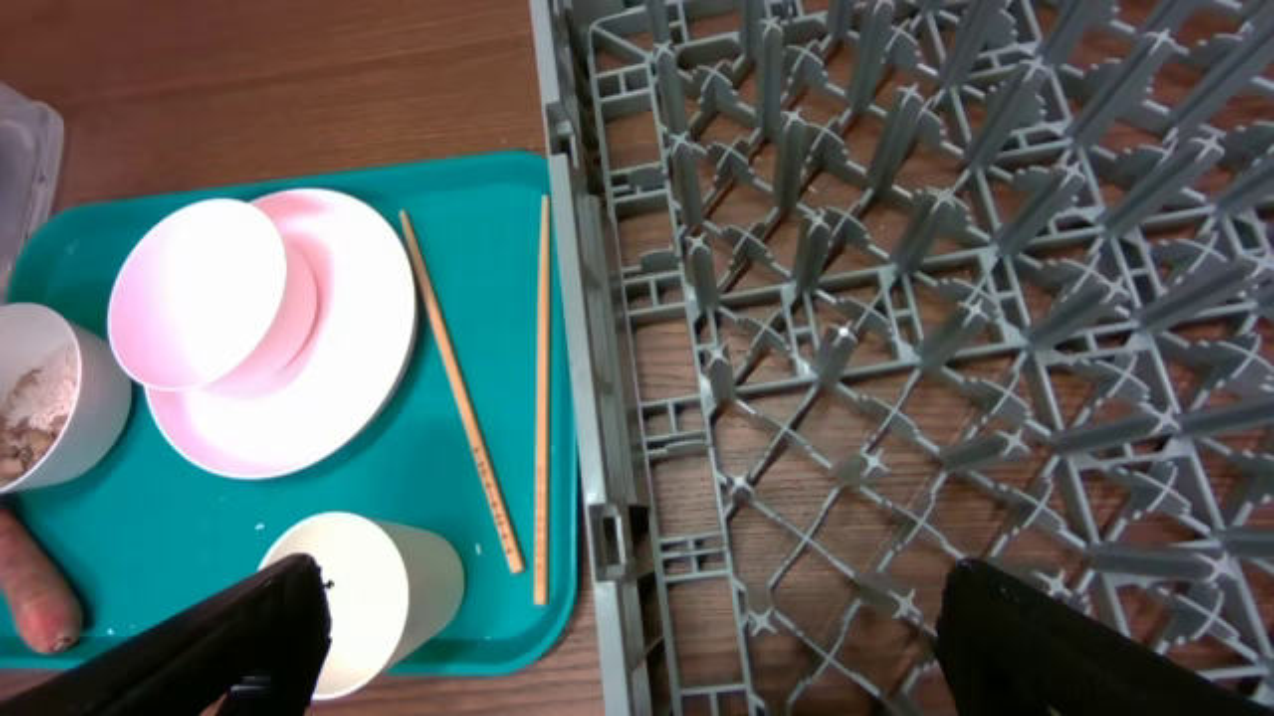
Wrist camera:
* **true width of the bowl at (213, 295):** 11.4 cm
* **the bowl at (213, 295) depth estimate:** 42.3 cm
* **closest to lens, the teal tray or the cup at (391, 567):** The cup
